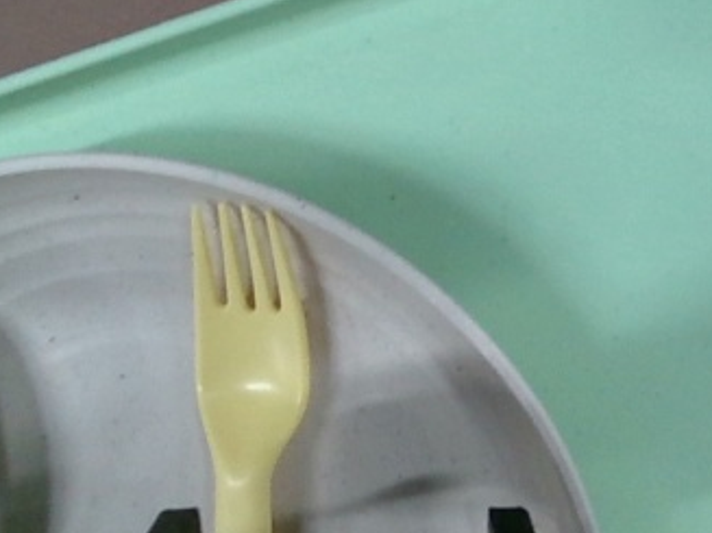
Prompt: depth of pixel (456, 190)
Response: ~6.9 inches

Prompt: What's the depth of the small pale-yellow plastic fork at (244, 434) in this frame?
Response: ~6.8 inches

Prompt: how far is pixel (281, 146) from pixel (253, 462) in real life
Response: ~2.6 inches

